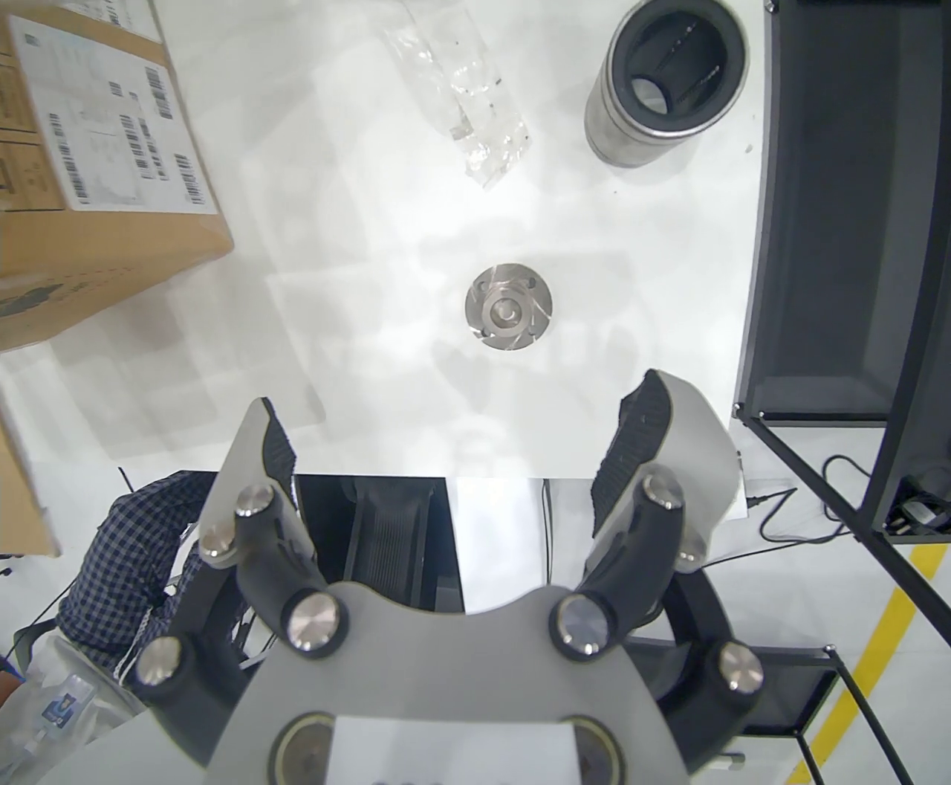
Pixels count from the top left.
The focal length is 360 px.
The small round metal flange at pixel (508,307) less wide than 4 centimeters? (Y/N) N.
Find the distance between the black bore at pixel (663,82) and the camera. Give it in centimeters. 16.7 centimeters.
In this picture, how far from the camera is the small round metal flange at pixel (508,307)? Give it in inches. 9.2 inches.
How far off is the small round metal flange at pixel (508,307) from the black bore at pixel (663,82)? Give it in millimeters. 144 millimeters.
